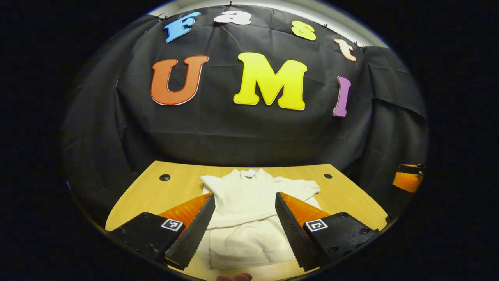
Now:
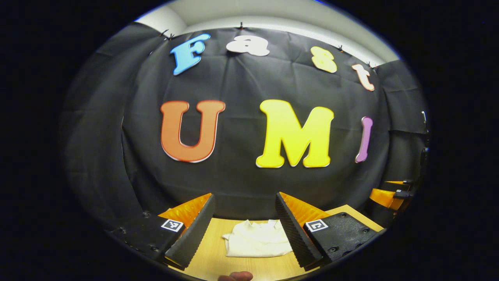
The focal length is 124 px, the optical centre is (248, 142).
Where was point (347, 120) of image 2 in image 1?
[323, 76]
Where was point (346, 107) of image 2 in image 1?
[322, 66]
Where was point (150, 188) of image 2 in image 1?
[140, 141]
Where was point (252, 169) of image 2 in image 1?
[231, 108]
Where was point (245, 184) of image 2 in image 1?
[224, 122]
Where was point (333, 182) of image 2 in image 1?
[309, 128]
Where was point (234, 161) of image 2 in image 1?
[215, 101]
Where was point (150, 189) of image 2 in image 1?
[140, 142]
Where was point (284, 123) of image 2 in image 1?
[259, 68]
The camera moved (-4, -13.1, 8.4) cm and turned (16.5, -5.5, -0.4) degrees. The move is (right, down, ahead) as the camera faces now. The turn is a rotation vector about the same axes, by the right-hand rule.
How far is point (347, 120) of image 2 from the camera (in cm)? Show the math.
Match in image 1: (323, 76)
Lens distortion: too large to triangulate
Estimated depth ≈ 46.5 cm
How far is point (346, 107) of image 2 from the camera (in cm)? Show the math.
Match in image 1: (322, 66)
Lens distortion: too large to triangulate
Estimated depth ≈ 46.2 cm
